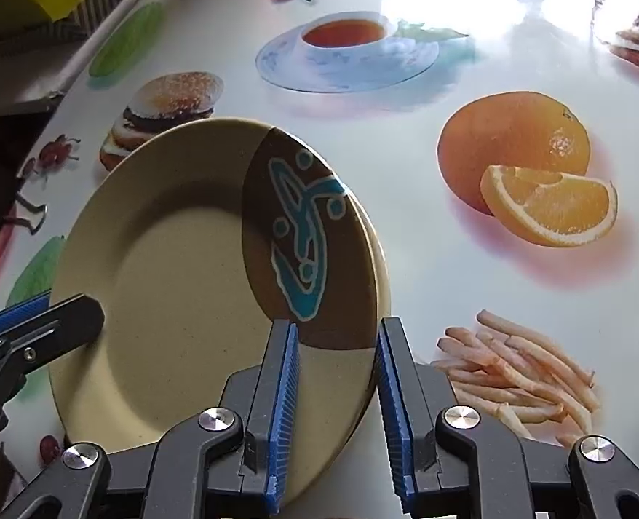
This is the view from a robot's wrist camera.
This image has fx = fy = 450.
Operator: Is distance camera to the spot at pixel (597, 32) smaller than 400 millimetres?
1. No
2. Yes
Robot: 2
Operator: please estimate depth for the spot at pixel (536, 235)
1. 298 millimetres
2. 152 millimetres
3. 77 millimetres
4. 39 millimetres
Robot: 2
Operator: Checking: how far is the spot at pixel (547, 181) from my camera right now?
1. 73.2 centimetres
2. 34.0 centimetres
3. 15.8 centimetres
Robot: 3
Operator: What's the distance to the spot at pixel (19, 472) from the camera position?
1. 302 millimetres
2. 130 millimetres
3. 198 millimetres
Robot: 3
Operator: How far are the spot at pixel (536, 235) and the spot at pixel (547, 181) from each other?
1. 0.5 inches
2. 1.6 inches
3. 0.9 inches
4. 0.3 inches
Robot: 3
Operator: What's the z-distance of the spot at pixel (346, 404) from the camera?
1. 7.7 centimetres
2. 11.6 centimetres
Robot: 2
